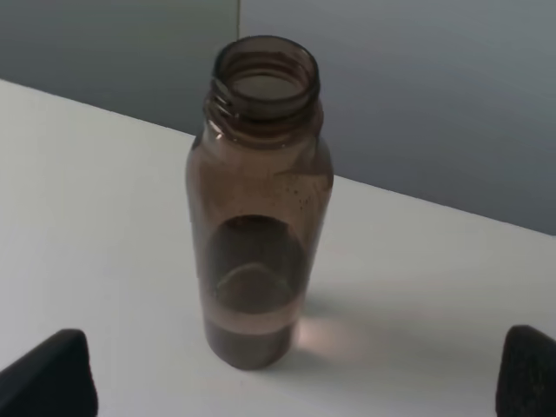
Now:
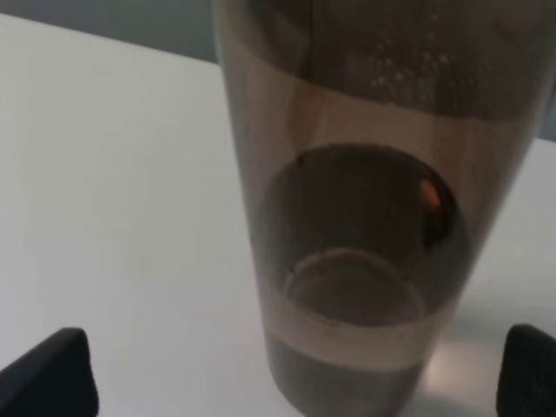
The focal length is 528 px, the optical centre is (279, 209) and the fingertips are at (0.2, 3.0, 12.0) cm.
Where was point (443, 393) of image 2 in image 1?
[307, 347]
